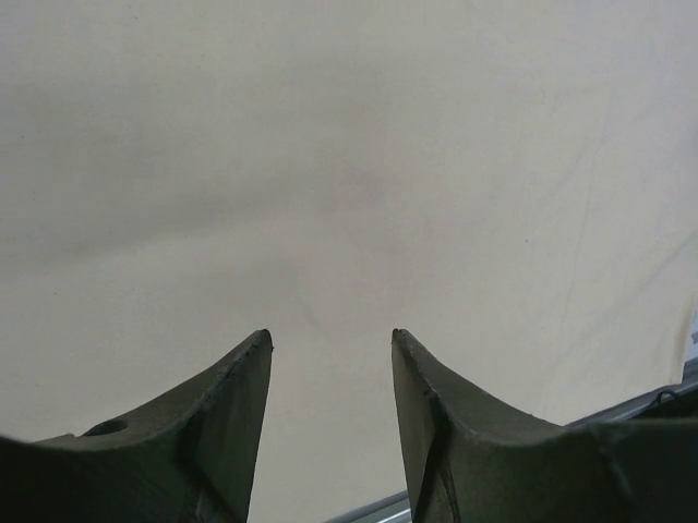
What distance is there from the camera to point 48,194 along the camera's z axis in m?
0.182

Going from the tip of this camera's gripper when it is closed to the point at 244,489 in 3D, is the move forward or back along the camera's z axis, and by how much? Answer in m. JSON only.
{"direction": "back", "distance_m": 0.041}

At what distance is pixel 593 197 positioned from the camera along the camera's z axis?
304 mm

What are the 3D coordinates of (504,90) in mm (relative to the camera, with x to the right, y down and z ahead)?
(86, -101, 244)

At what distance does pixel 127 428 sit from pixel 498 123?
24.5 cm

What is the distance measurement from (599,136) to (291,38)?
0.705ft

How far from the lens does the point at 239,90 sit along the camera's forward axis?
19.4 cm

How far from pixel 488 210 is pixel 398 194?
0.219ft

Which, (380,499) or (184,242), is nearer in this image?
(184,242)

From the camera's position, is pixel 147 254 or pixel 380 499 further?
pixel 380 499

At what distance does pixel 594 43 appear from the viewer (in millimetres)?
255

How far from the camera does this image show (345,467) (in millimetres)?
312

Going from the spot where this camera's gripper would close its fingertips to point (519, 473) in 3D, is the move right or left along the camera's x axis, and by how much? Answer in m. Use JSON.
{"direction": "right", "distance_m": 0.026}

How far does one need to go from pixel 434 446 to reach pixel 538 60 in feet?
0.798

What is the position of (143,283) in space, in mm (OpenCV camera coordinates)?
(-106, 9, 211)

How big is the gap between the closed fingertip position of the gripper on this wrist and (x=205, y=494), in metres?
0.075

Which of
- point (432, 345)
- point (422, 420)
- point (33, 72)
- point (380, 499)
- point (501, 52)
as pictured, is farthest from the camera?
point (380, 499)

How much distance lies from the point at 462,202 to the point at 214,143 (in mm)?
149

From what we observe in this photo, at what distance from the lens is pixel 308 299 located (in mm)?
249

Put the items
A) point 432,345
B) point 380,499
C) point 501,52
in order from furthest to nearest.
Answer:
point 380,499
point 432,345
point 501,52

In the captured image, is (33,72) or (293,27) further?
(293,27)

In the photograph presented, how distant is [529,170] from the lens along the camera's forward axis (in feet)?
0.896

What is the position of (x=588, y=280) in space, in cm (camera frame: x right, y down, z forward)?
(18.5, 1.2, 33.7)

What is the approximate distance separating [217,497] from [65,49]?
17.8cm

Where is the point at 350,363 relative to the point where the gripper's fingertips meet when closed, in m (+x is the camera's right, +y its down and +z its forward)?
(0.005, 0.040, 0.130)

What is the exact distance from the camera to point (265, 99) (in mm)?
200

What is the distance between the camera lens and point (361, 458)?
0.315 metres
